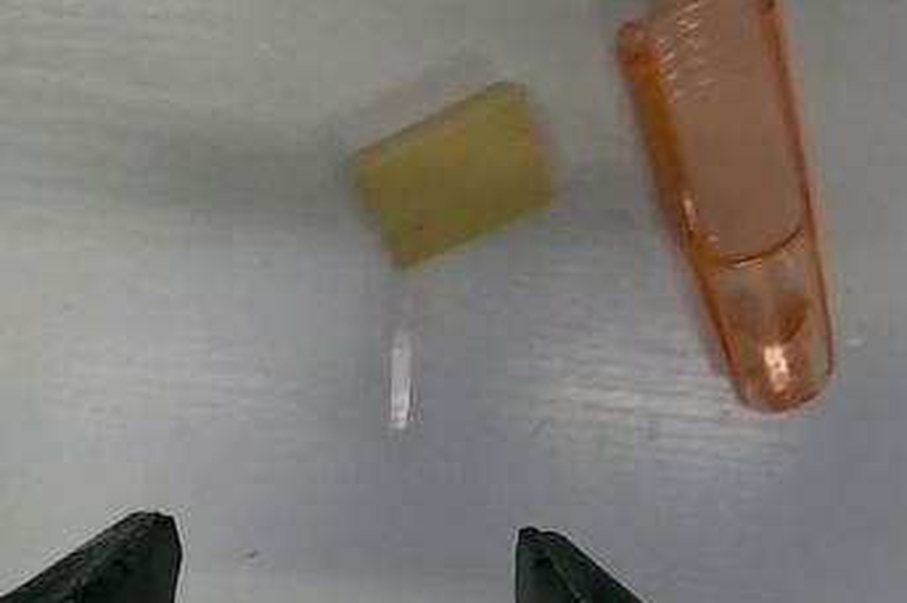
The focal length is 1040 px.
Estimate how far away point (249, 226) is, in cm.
19.8
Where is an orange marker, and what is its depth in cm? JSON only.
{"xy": [707, 75], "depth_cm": 17.9}
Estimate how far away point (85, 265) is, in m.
0.200
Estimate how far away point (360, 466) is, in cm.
22.2
